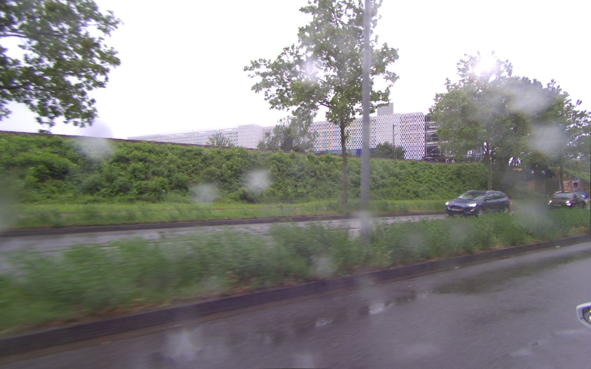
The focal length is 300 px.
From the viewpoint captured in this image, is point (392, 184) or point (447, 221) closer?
point (447, 221)

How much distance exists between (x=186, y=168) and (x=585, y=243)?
87.6 ft

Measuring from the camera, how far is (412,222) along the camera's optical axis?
291 inches

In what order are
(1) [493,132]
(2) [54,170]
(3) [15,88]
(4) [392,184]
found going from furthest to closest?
(4) [392,184] → (1) [493,132] → (2) [54,170] → (3) [15,88]

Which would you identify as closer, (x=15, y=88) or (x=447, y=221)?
(x=447, y=221)

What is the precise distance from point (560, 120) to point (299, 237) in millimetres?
35922

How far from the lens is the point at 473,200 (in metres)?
16.6

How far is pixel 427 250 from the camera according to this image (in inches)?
231

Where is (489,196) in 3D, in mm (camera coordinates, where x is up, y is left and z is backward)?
(-496, -10729, -16952)

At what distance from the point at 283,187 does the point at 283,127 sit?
4520cm

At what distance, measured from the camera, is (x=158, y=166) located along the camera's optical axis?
26.4 m

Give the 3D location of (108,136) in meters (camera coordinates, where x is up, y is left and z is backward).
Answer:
(4.64, 18.38, -29.46)

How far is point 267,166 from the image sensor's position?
3165cm

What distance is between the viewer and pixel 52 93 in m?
10.9

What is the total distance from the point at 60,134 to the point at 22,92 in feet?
61.4

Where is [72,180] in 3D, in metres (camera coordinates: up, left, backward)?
(0.40, 16.20, -21.76)

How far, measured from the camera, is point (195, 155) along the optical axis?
29.8 m

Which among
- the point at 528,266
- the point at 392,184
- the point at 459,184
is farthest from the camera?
the point at 459,184

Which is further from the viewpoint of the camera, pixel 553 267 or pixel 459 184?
pixel 459 184

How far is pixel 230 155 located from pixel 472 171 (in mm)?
41660

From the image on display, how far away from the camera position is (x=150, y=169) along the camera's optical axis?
25.7 m

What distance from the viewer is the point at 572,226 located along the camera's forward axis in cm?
960

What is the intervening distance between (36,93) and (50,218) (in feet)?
18.2
